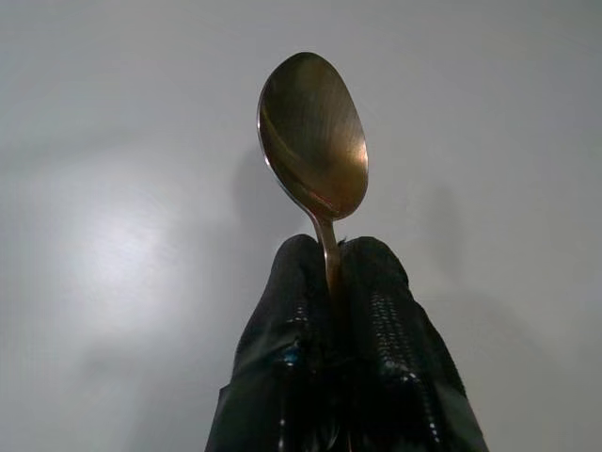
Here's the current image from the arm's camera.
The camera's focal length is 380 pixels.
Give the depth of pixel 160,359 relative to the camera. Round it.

15 centimeters

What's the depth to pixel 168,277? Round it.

17 centimeters

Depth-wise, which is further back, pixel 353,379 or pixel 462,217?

pixel 462,217

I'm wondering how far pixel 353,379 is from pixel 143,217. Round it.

14 centimeters

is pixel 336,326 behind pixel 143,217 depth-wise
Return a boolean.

false

